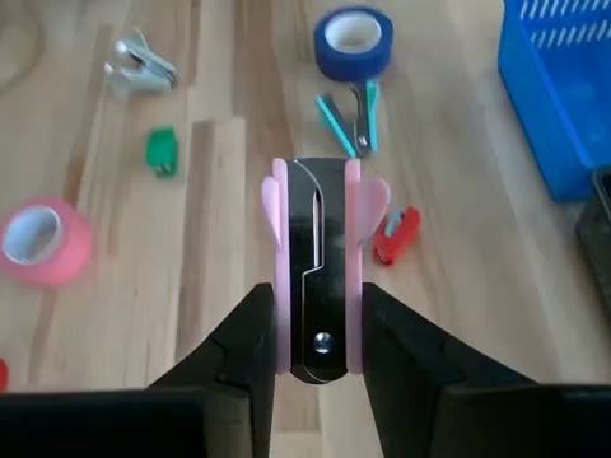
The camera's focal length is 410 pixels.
**Set the gripper width for the pink tape roll located at (x=26, y=248): how wide is it?**
6.4 cm

**What is the distance between the camera and the blue tape roll located at (x=354, y=29)?**
33.0 cm

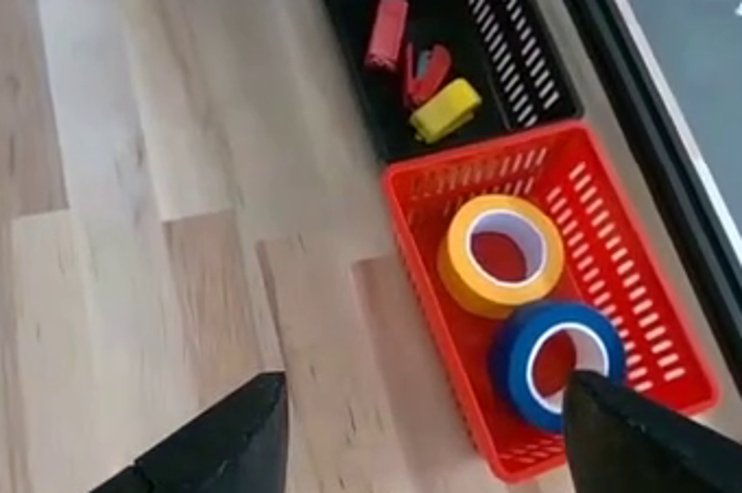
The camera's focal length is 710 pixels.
**Set the gripper width for the yellow tape roll located at (x=503, y=214): how wide is it?**
6.4 cm

**What is the distance between the camera and the red basket located at (x=542, y=164)?**
37.7 cm

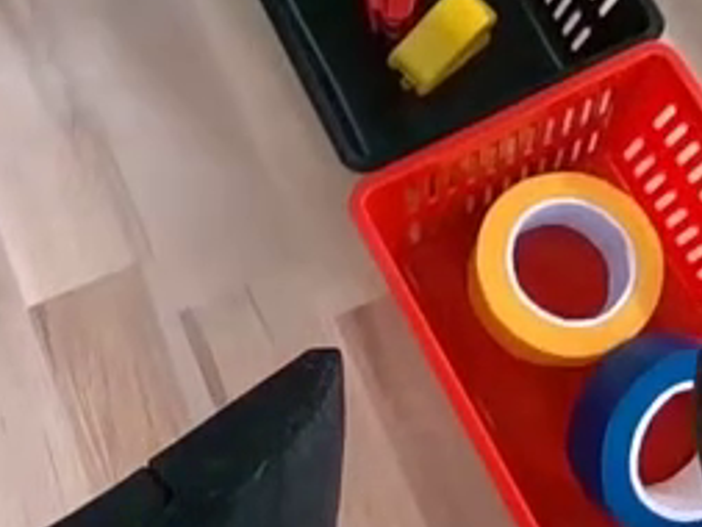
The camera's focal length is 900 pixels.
**What is the distance between the camera and the yellow tape roll located at (x=575, y=201)?**
29.4 cm

